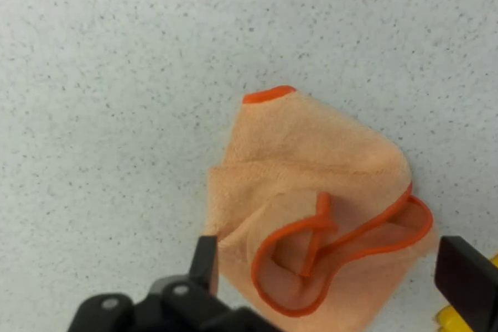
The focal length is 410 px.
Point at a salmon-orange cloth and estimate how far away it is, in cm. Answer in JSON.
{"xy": [318, 221], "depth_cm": 22.3}
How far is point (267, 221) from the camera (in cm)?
23.6
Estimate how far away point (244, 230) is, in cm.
25.3
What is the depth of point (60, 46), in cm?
23.0
